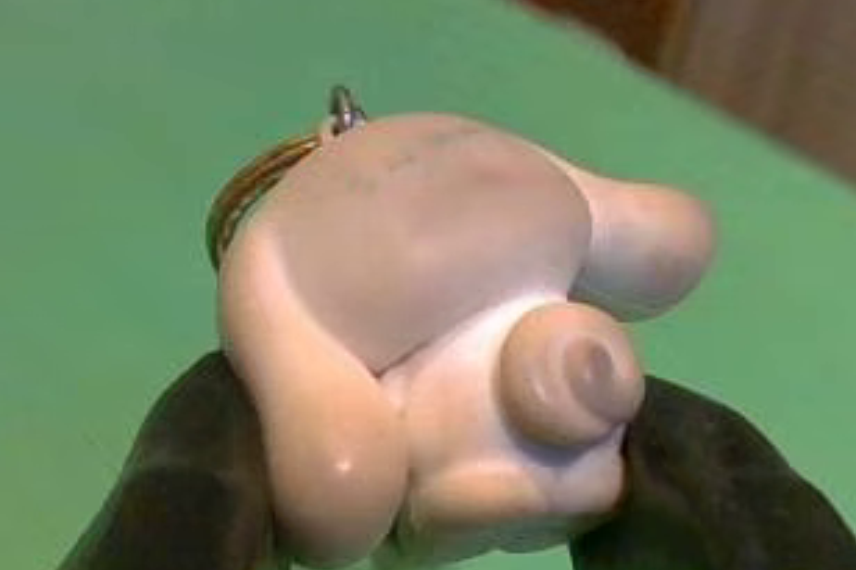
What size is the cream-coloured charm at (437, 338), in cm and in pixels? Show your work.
Actual span ≈ 3.6 cm
Edges: (362, 558), (507, 135)
Span in pixels = sqrt((507 - 362)^2 + (558 - 135)^2) = 447 px
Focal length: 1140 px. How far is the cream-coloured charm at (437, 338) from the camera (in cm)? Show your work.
Depth = focal length * actual span / span in pixels = 1140 * 3.6 / 447 = 9.2 cm
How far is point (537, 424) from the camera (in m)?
0.084
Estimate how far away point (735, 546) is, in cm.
7.2
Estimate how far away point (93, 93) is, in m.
0.354
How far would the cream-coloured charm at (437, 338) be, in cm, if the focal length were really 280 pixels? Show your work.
Depth = focal length * actual span / span in pixels = 280 * 3.6 / 447 = 2.3 cm
